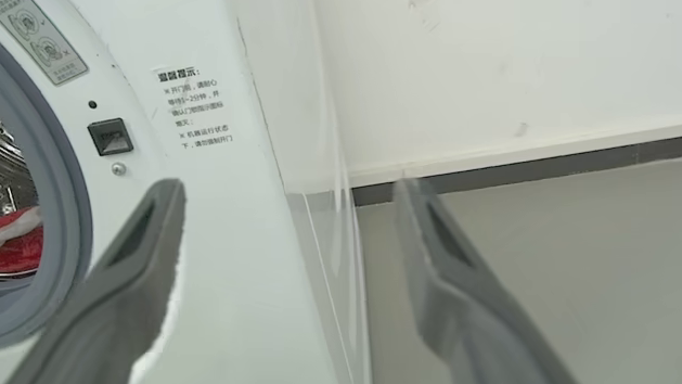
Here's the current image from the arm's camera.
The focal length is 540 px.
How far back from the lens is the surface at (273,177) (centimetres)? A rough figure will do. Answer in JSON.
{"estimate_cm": 31}

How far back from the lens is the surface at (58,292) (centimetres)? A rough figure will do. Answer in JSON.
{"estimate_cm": 38}

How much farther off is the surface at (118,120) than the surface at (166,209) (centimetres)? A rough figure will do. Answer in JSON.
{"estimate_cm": 21}

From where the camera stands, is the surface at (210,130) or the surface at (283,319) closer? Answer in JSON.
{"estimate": "surface at (210,130)"}

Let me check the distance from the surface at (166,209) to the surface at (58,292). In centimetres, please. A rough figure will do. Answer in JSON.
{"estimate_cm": 34}

